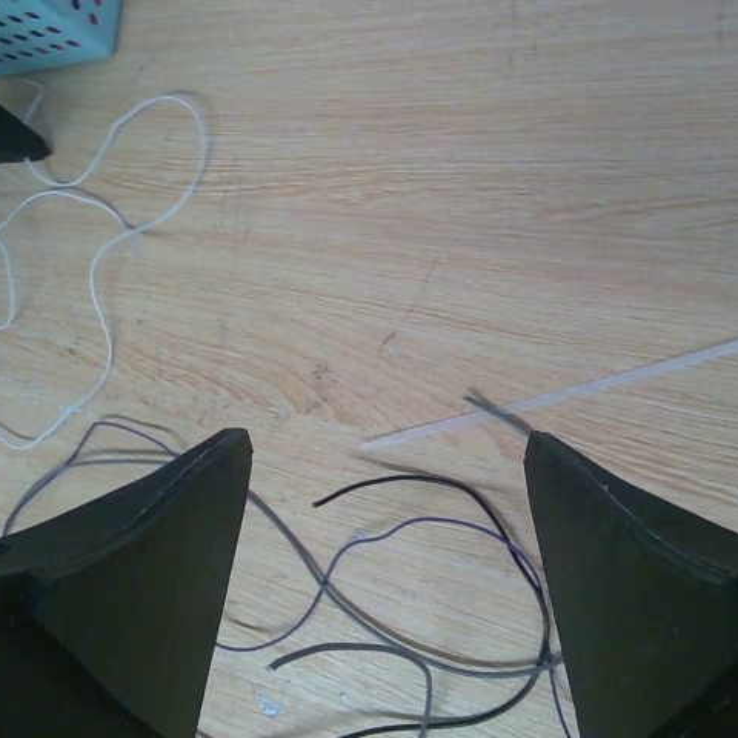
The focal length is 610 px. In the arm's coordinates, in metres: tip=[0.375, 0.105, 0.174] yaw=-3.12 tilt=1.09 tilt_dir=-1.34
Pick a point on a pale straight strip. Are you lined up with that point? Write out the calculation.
Pale straight strip: pixel (583, 388)
Going straight down, the gripper lands at: (515, 461)
Gap right in the picture ≈ 0.034 m
Gap up in the picture ≈ 0.034 m
Picture right, in the arm's axes = (cos(yaw), sin(yaw)) = (cos(-3.12), sin(-3.12)) = (-1.000, -0.022)
Picture up, in the arm's axes = (-sin(yaw), cos(yaw)) = (0.022, -1.000)
Move = gap right · picture right + gap up · picture up = 0.034 · (-1.000, -0.022) + 0.034 · (0.022, -1.000) = (-0.033, -0.035) m
New position = tip + move = (0.375, 0.105) + (-0.033, -0.035) = (0.342, 0.070) m
Distance to move = √((-0.033)² + (-0.035)²) = 0.048 m
Lined up (within 0.02 m)? 0.048 ≥ 0.02, so no
